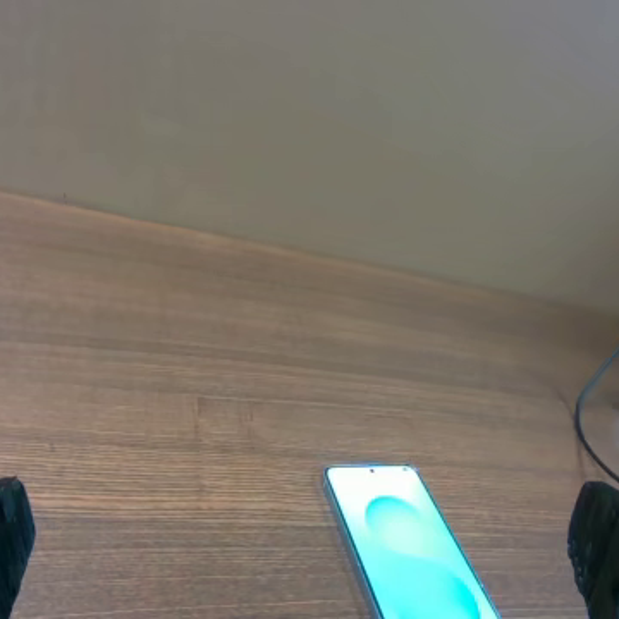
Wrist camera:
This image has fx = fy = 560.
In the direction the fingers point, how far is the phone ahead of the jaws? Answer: Approx. 13.6 centimeters.
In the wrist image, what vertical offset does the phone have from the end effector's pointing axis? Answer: About 19.4 centimeters down.
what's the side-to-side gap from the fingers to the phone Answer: 6.2 centimeters right or so.
